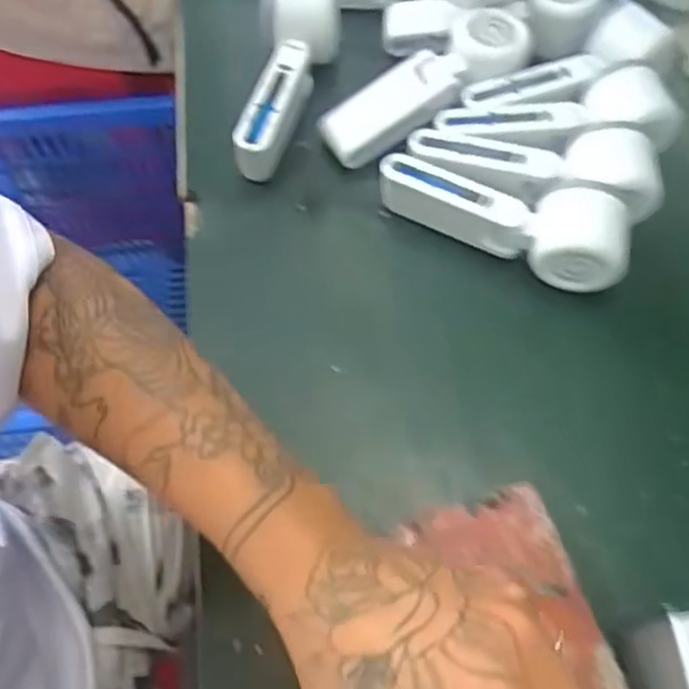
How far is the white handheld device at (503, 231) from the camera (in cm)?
47.7
